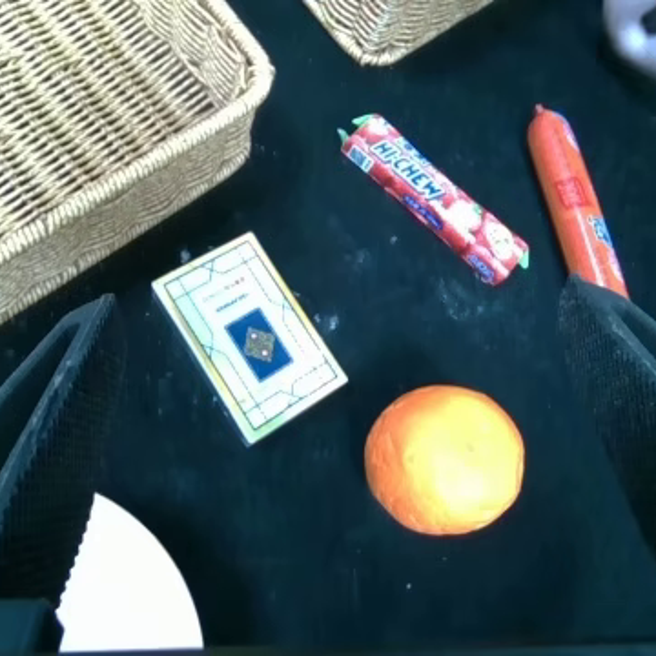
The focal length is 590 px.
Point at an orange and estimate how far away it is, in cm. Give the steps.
Pixel: (443, 447)
Endpoints: (365, 461), (523, 461)
Apparent size = 523 − 365 = 158 px
Actual size ≈ 7.1 cm
Depth = focal length × actual size / apparent size = 590 × 7.1 / 158 = 26.5 cm
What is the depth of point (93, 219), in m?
0.27
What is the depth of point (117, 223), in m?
0.28
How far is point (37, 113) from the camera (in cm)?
31.7
